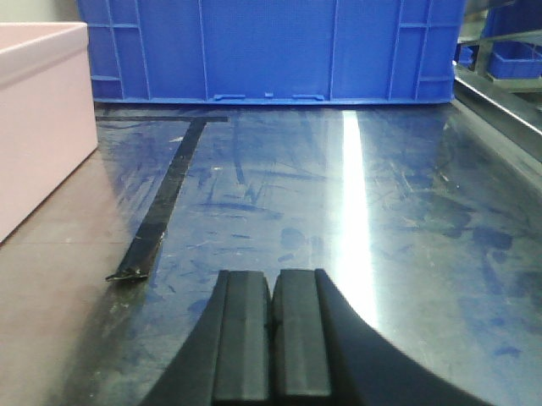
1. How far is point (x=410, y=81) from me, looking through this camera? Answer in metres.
Roughly 0.468 metres.
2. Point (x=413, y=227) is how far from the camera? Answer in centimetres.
Approximately 26.9 centimetres.
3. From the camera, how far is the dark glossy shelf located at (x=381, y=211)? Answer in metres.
Roughly 0.285 metres.
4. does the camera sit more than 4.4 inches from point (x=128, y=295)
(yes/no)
yes
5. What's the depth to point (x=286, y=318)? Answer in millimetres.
Looks like 88 millimetres.
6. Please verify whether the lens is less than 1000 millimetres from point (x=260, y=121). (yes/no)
yes
